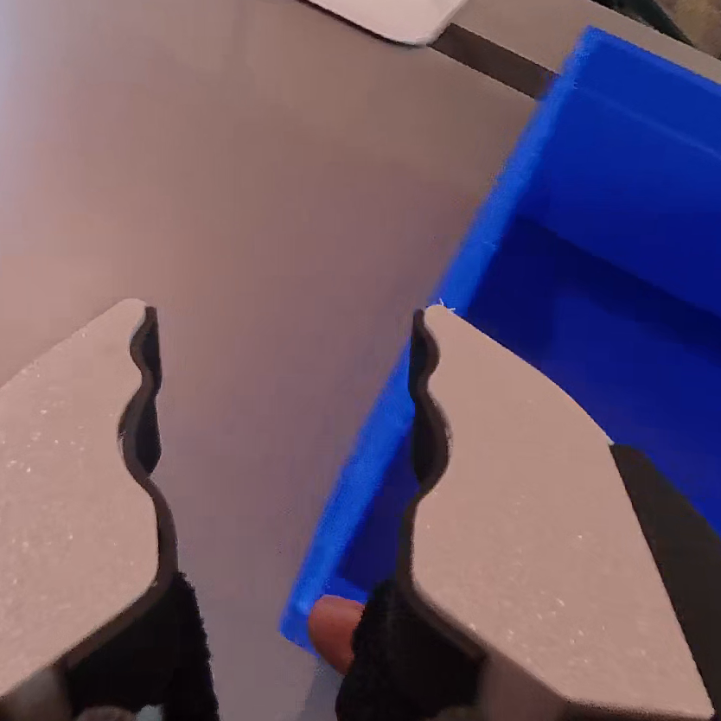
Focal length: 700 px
What's the z-distance of the surface at column 563, row 490 from the camera? No need to be exact.
0.09 meters

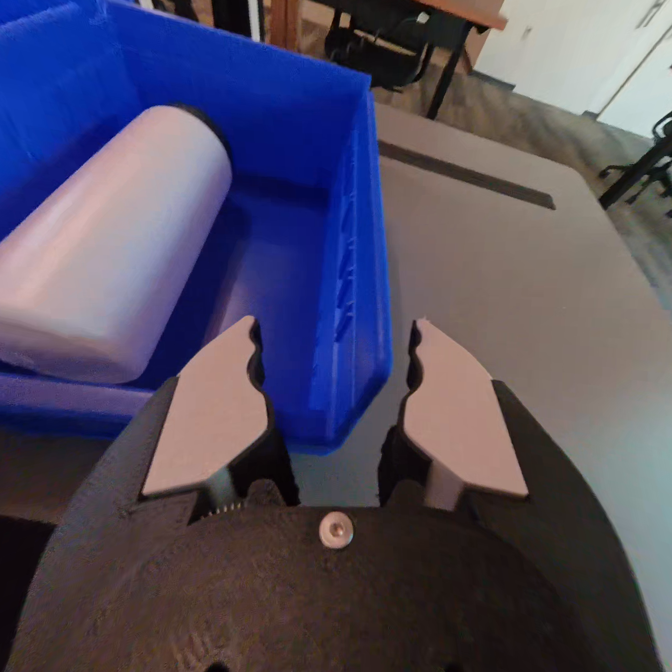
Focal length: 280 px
What's the z-distance of the dark grey table near column 509, row 291 from the camera? No need to be exact.
0.29 meters

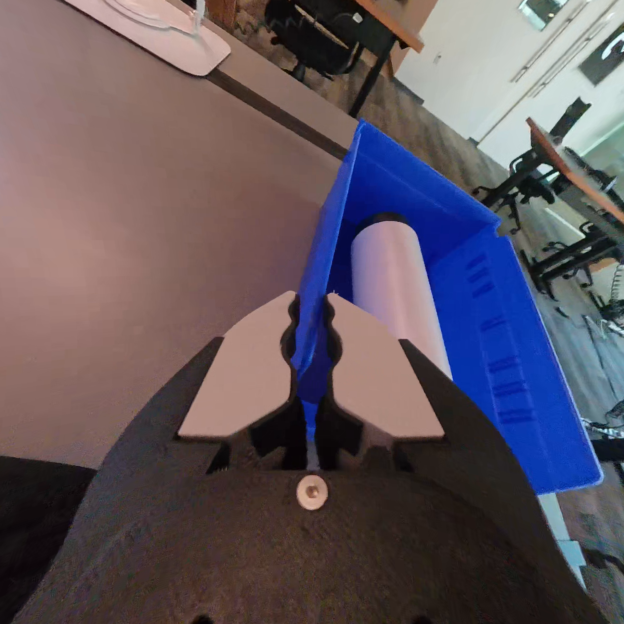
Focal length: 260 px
What's the z-distance of the surface at column 563, row 243 from the camera? No need to be exact.
3.33 meters

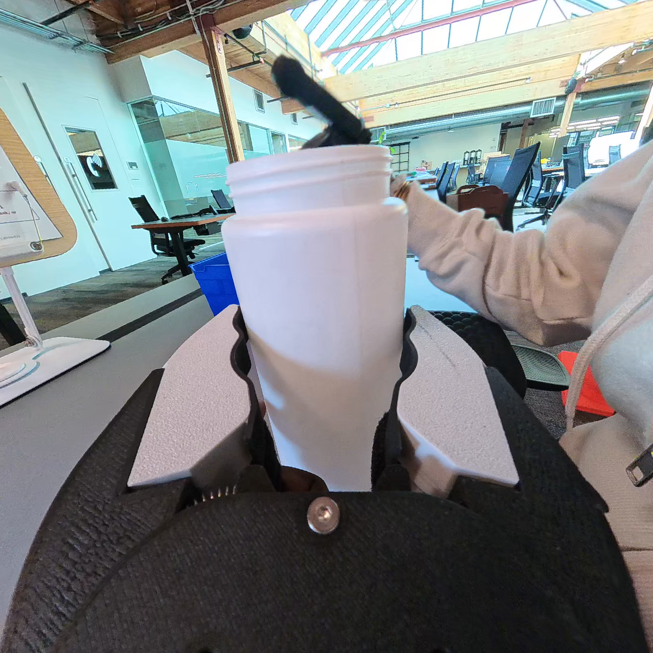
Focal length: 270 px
What's the z-distance of the white plastic bottle near column 318, row 282 from the camera? No need to be exact.
0.09 meters

